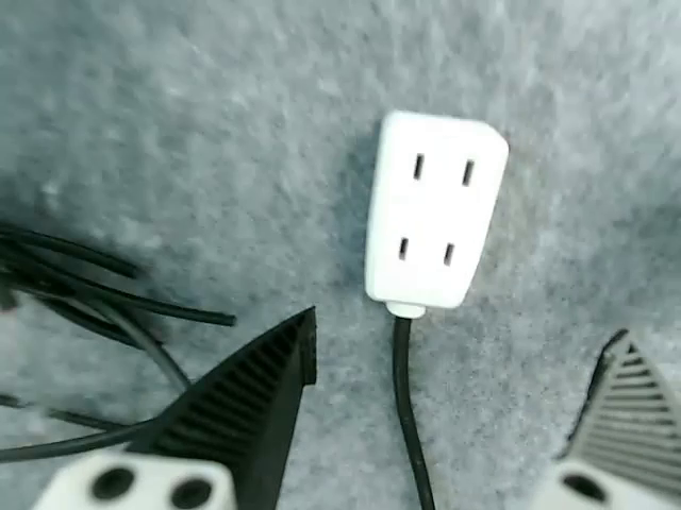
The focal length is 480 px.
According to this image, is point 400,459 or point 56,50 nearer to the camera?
point 56,50

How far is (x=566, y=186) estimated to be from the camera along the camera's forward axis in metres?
0.13

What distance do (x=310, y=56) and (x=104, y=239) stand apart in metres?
0.08

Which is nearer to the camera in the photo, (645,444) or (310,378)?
(645,444)

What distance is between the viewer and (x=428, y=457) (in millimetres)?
175

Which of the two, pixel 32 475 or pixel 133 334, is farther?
pixel 32 475

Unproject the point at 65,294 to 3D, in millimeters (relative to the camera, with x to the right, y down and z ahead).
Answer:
(-84, 12, 148)

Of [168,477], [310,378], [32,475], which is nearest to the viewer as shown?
[168,477]

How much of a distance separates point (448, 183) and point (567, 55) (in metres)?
0.04

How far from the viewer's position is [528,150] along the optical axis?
131mm

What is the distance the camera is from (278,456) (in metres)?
0.10

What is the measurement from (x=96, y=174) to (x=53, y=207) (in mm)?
18

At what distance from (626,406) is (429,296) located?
0.05m

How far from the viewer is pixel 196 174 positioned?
5.46 inches

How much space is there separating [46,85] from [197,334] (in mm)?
85

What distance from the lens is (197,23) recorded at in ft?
0.40

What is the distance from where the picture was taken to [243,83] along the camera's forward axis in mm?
128

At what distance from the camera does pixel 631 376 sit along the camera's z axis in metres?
0.09

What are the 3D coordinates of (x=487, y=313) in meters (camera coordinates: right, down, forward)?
(0.047, 0.018, 0.151)

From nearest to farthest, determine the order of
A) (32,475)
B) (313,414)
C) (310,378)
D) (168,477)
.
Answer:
(168,477) → (310,378) → (313,414) → (32,475)

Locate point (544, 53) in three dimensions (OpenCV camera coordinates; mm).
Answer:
(52, -51, 121)

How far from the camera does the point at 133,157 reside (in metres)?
0.14

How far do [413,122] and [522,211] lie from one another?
4.7cm
